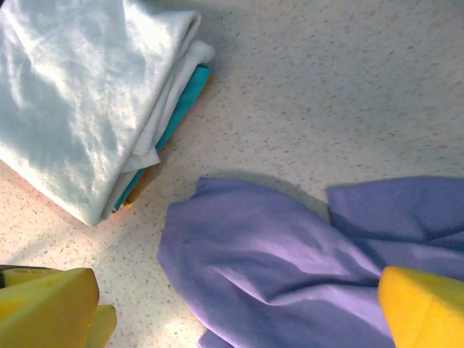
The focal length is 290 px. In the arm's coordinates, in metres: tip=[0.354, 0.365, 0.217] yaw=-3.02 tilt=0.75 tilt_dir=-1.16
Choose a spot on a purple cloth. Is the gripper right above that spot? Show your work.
Purple cloth: pixel (289, 268)
Spot straight below the gripper: (289, 261)
Error right in the picture ≈ -0.001 m
Error up in the picture ≈ -0.007 m
Picture right, in the arm's axes = (cos(yaw), sin(yaw)) = (cos(-3.02), sin(-3.02)) = (-0.993, -0.121)
Picture up, in the arm's axes = (-sin(yaw), cos(yaw)) = (0.121, -0.993)
Move = error right * picture right + error up * picture up = -0.001 * (-0.993, -0.121) + (-0.007) * (0.121, -0.993) = (0.000, 0.007) m
Goal = tip + move = (0.354, 0.365) + (0.000, 0.007) = (0.354, 0.372) m
Distance to move = sqrt(0.000^2 + 0.007^2) = 0.007 m
Lined up (within 0.02 m)? 0.007 < 0.02, so yes
